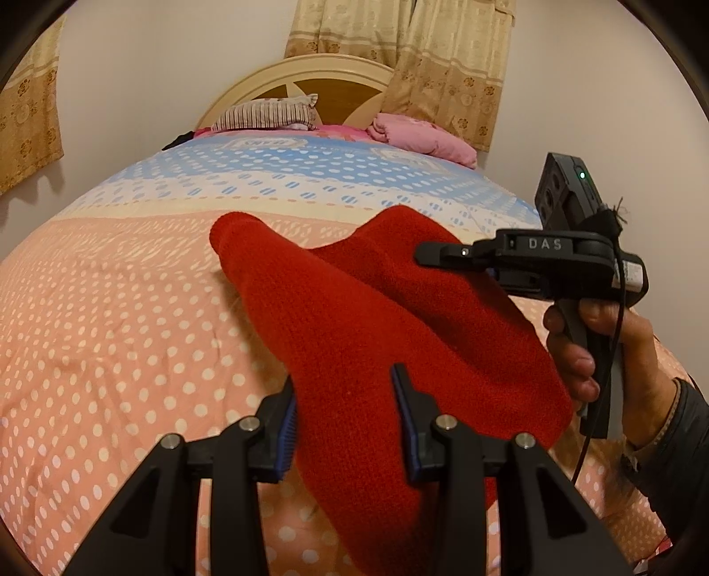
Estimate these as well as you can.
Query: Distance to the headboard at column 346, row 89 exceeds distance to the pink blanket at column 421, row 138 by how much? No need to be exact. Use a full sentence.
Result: In this image, the headboard at column 346, row 89 is behind the pink blanket at column 421, row 138 by roughly 7 in.
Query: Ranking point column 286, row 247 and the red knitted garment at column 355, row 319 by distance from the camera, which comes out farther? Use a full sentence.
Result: Ranking point column 286, row 247 and the red knitted garment at column 355, row 319 by depth, the farther comes out as point column 286, row 247.
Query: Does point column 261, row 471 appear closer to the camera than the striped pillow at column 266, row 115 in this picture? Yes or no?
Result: Yes.
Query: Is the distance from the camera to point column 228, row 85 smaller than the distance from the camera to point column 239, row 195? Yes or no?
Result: No.
